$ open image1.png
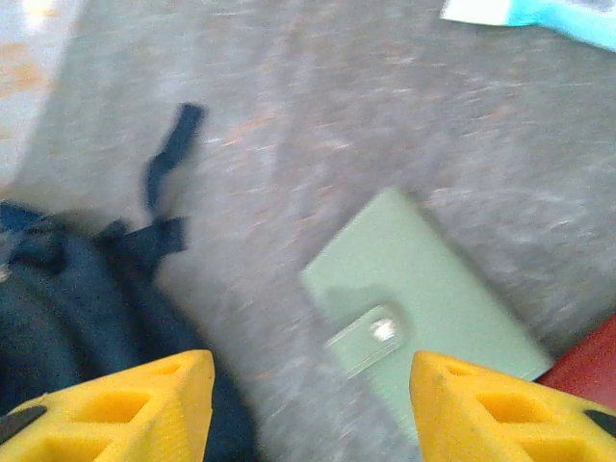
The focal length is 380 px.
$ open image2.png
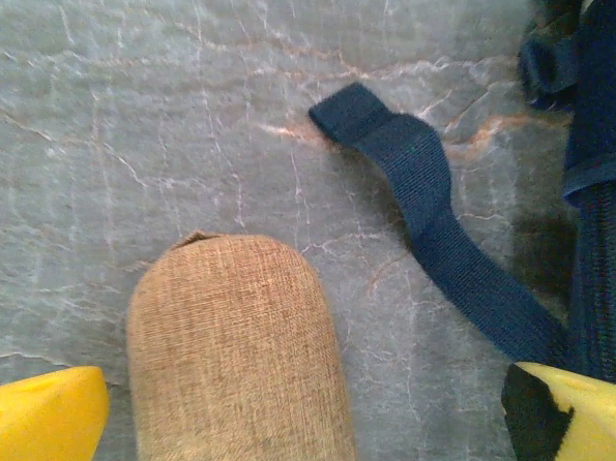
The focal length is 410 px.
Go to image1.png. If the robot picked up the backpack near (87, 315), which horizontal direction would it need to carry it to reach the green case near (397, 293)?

right

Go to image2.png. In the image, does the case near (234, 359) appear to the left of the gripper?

yes

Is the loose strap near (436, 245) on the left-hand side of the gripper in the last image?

no

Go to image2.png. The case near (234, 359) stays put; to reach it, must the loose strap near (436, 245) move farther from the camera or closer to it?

closer

